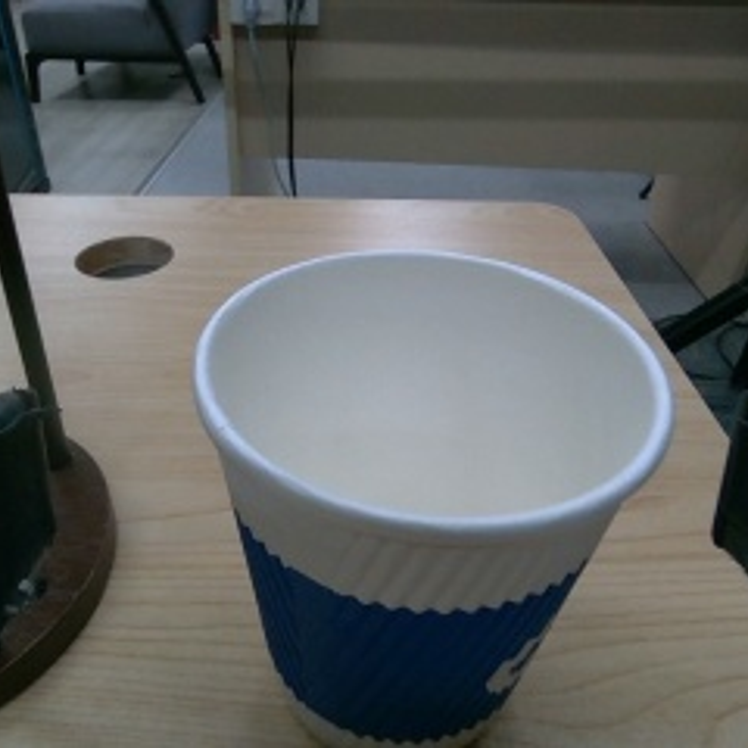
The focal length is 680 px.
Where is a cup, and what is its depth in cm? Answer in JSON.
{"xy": [434, 397], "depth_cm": 16.2}
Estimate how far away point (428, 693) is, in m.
0.120
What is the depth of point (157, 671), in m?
0.166
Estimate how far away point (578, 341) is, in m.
0.133
